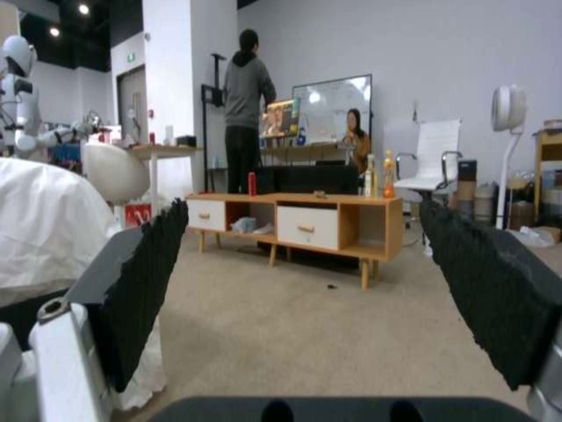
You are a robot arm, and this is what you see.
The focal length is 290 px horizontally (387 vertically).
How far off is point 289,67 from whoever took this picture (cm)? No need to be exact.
around 510 centimetres

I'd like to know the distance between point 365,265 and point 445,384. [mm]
around 749 millimetres

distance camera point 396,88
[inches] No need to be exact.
around 162 inches

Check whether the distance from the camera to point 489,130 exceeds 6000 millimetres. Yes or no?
no

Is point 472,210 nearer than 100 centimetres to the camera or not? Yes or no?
no

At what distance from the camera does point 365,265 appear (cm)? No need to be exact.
around 161 centimetres

